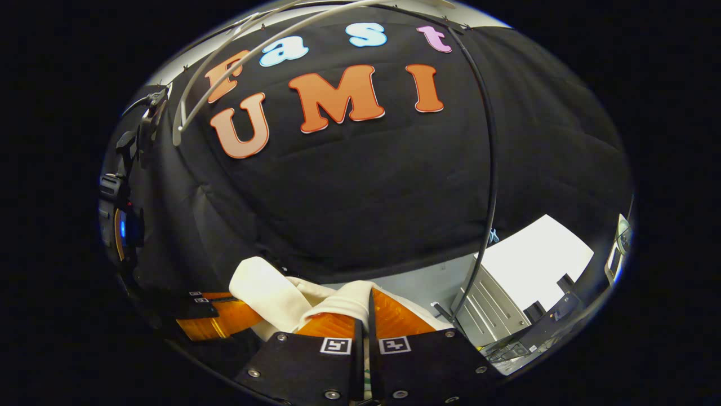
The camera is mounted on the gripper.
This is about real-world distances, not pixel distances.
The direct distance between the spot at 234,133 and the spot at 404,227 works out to 105.7 cm.
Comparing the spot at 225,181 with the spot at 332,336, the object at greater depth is the spot at 225,181.
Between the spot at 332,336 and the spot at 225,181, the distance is 104.7 cm.
